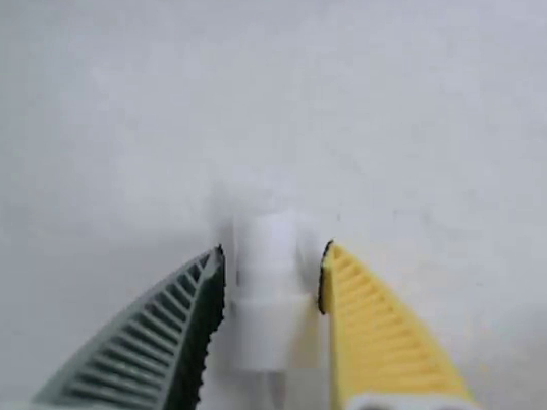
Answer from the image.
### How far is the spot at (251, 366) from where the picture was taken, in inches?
The camera is 4.8 inches from the spot at (251, 366).

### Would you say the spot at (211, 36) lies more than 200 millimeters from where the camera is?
no

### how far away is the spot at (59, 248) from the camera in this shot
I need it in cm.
Its depth is about 13.5 centimeters.

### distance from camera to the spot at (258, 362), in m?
0.123 meters from the camera.

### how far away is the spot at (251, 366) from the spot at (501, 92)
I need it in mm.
The distance is about 105 millimeters.

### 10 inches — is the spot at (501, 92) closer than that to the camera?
yes

